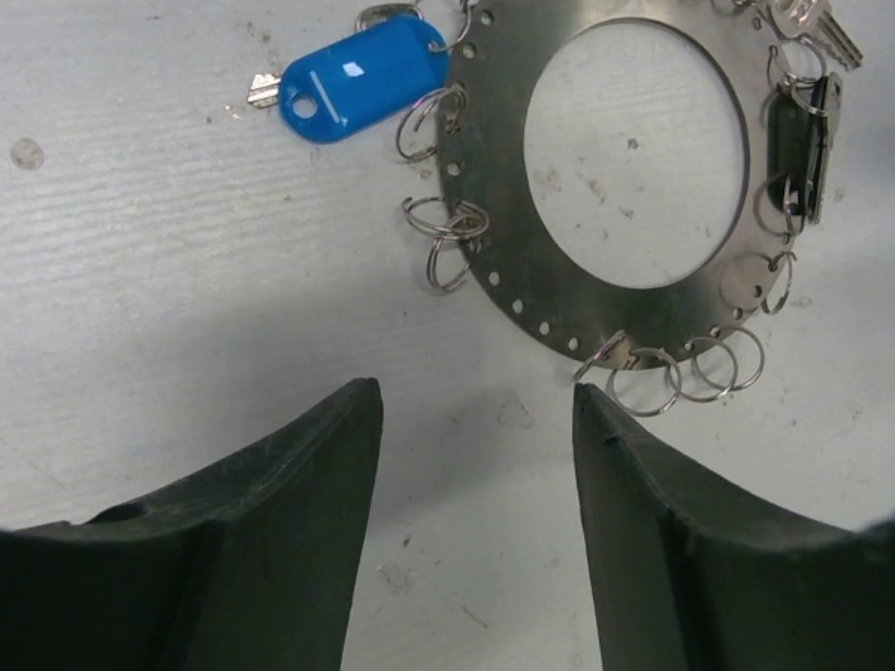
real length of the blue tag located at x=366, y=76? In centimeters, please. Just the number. 4.9
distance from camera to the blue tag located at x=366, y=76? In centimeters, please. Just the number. 17.2
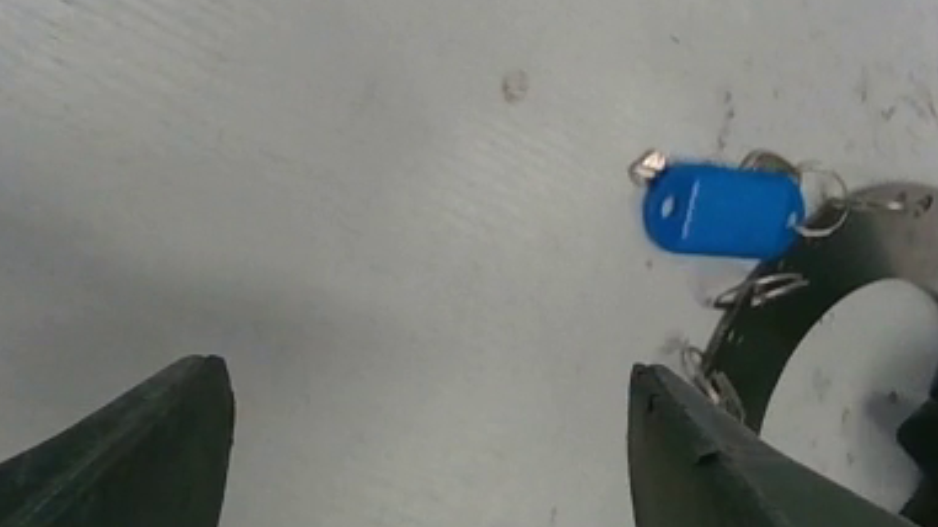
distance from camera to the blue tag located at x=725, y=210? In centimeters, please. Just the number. 25.5
